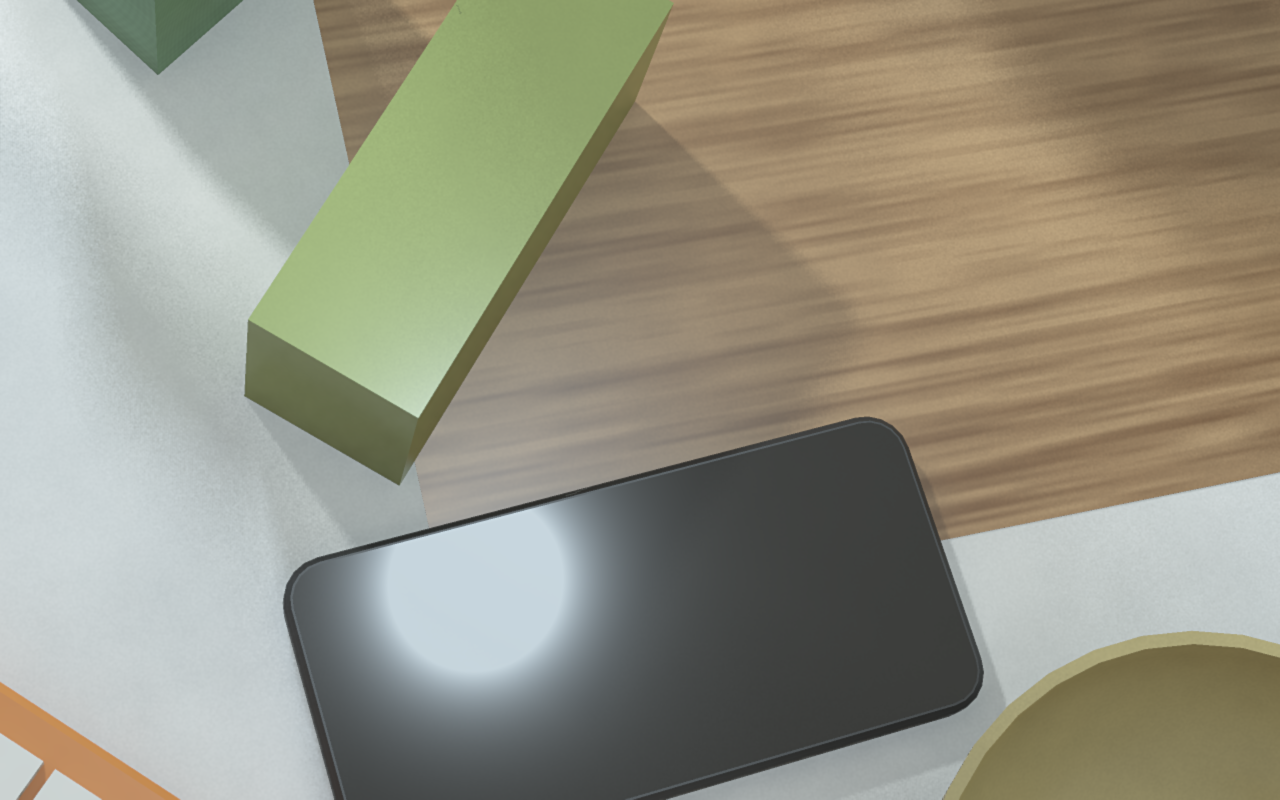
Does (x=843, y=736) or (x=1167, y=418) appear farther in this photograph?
(x=1167, y=418)

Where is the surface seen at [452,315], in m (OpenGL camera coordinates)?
(-0.040, 0.018, -0.531)

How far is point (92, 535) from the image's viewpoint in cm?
55.9

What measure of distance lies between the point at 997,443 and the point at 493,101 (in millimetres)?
151

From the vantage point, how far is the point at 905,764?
574 millimetres

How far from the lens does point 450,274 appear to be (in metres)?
0.534

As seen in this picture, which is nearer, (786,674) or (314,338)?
(314,338)

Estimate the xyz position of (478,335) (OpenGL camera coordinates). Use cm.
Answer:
(-3.6, 1.4, -55.3)

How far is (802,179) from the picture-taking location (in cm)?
61.4

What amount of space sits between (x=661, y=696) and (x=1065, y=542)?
10.9 cm

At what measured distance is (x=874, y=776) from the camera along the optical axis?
22.53 inches

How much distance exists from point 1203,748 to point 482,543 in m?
0.173

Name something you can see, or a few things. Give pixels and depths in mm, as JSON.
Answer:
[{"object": "block", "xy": [444, 219], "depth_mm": 537}]

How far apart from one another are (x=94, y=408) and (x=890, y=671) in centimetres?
19.1

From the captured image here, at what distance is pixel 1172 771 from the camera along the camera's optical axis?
577mm

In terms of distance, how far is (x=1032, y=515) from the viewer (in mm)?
598

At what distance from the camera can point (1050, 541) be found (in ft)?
1.957
